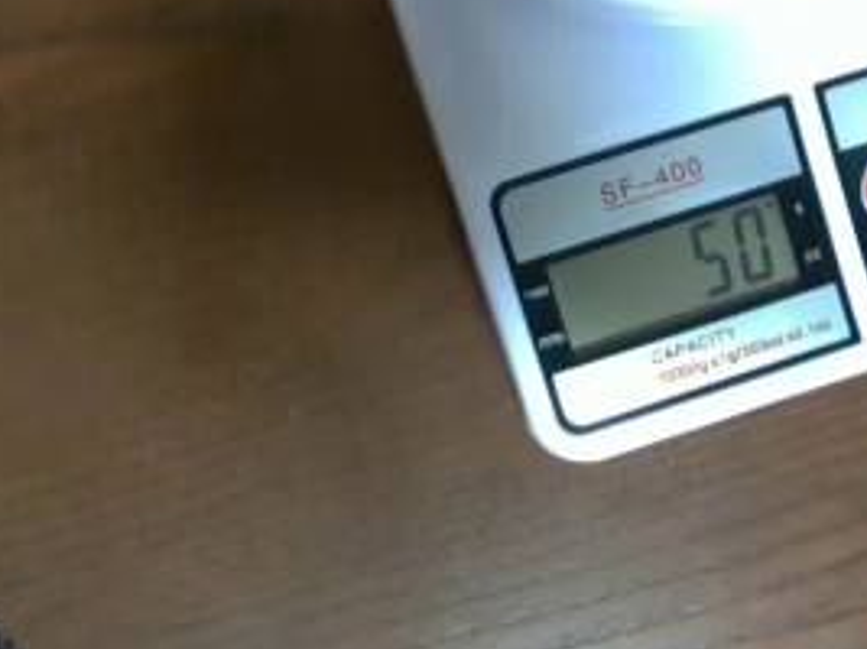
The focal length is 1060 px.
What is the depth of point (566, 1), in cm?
21.8
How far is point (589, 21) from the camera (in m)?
0.22
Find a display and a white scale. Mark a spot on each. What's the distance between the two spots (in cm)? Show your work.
Display: pixel (709, 261), depth: about 22.3 cm
White scale: pixel (810, 163), depth: about 22.4 cm
Difference across the image: about 3.0 cm
Depth difference = 22.4 - 22.3 = 0.1 cm
Distance = sqrt(difference across the image^2 + depth difference^2) = sqrt(3.0^2 + 0.1^2) = 3.0 cm
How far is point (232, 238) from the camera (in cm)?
23.7
